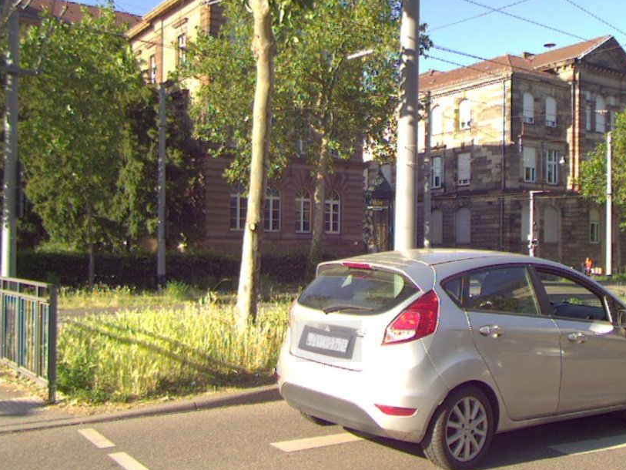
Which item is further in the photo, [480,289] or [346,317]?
[480,289]

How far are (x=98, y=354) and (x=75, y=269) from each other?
22272 mm

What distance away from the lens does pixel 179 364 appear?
7604mm

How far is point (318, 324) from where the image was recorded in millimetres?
4864

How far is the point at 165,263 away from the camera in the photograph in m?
31.0

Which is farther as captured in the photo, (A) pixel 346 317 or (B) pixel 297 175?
(B) pixel 297 175

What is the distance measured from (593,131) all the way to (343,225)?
2729 cm

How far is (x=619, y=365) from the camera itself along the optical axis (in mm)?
6219

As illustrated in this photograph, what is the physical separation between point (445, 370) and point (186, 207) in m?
39.6

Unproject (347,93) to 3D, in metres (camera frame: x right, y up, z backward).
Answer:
(1.53, 5.97, -33.30)

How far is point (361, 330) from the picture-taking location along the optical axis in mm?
4804

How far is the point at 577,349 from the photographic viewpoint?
5.80 m

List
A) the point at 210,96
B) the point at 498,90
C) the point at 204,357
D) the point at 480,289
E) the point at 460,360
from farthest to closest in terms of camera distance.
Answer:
the point at 498,90, the point at 210,96, the point at 204,357, the point at 480,289, the point at 460,360

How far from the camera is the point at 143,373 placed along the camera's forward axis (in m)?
6.98

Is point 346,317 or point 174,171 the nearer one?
point 346,317

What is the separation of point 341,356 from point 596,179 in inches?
2519

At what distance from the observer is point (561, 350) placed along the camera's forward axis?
225 inches

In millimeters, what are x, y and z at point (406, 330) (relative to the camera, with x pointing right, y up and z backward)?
(592, -580, -4784)

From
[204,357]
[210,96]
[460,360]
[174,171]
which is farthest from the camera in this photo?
[174,171]

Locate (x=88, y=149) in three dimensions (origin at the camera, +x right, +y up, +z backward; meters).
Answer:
(-8.24, 3.00, -28.09)

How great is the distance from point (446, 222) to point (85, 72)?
41806 millimetres

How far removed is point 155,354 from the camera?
7453 mm

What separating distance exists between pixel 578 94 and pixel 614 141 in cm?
743
